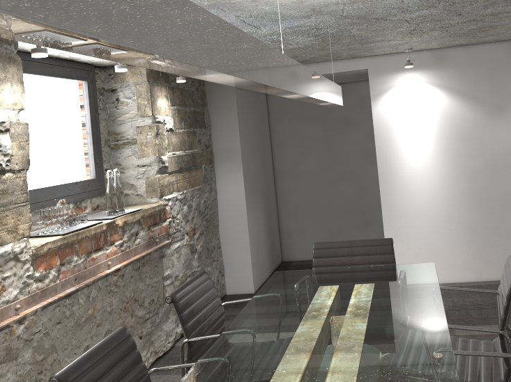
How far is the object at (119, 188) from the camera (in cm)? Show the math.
Opposite edges: (117, 168), (120, 212)
True span ≈ 30.1 cm
Span in pixels = √((120 − 117)² + (212 − 168)²) = 44 px
Focal length ≈ 620 px
Depth = focal length × true span ÷ span in pixels = 620 × 30.1 ÷ 44 = 424.1 cm
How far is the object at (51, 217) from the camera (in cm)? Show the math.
Opposite edges: (32, 224), (69, 224)
True span ≈ 20.8 cm
Span in pixels = 69 − 32 = 37 px
Depth = focal length × true span ÷ span in pixels = 620 × 20.8 ÷ 37 = 348.5 cm
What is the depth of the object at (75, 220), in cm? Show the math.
Opposite edges: (57, 221), (87, 221)
True span ≈ 17.6 cm
Span in pixels = 87 − 57 = 30 px
Depth = focal length × true span ÷ span in pixels = 620 × 17.6 ÷ 30 = 363.7 cm
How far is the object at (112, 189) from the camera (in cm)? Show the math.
Opposite edges: (110, 169), (113, 215)
True span ≈ 30.4 cm
Span in pixels = √((113 − 110)² + (215 − 169)²) = 46 px
Depth = focal length × true span ÷ span in pixels = 620 × 30.4 ÷ 46 = 409.7 cm
